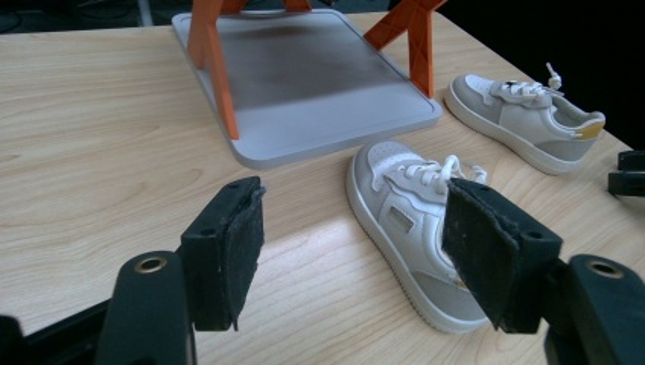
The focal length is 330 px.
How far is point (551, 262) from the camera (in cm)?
6.5
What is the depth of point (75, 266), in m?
0.205
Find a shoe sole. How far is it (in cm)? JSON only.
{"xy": [554, 166], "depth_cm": 35.0}
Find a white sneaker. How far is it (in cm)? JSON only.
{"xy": [397, 186], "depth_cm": 23.3}
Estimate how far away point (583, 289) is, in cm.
5.6
